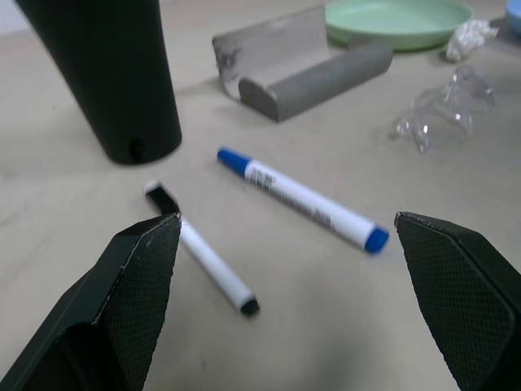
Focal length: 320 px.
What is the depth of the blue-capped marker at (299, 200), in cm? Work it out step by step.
Physical size: about 1.4 cm
Endpoints: (295, 208), (308, 187)
Size in the image = sqrt((308 - 295)^2 + (208 - 187)^2) = 25 px
Distance from the camera = focal length * physical size / size in the image = 320 * 1.4 / 25 = 17.9 cm
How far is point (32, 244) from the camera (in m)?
0.18
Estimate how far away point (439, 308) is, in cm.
7.8
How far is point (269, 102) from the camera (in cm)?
26.3
